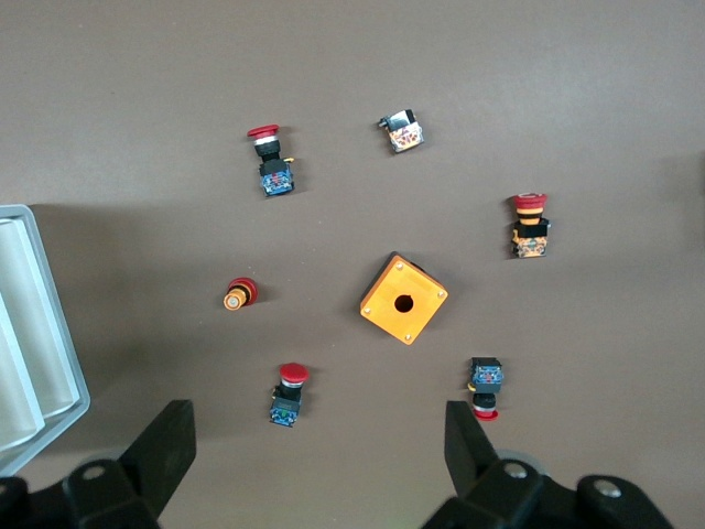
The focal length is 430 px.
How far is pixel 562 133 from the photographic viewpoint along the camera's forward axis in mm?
504

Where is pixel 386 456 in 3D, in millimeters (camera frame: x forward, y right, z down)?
(605, 43, 267)

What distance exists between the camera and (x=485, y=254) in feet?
1.763

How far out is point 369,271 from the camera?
1.783 ft

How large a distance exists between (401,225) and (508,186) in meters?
0.138

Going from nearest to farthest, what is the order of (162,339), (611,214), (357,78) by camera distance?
1. (357,78)
2. (611,214)
3. (162,339)

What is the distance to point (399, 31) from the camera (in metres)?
0.481

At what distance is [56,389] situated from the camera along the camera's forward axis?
547 mm

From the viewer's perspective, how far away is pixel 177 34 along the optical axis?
0.484m

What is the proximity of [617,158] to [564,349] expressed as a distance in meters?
0.250

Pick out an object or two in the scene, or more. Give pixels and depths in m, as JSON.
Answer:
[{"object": "red-capped push button", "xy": [288, 393], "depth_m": 0.554}]

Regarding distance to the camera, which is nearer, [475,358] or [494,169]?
[494,169]

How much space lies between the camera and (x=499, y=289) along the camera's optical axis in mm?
547

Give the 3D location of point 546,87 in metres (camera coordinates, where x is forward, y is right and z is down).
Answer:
(0.493, 0.222, -0.211)

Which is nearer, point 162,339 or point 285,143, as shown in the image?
point 285,143

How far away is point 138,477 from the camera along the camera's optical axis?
0.370 feet

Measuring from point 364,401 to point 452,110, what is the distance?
1.282 ft

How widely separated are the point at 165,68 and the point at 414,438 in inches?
22.40
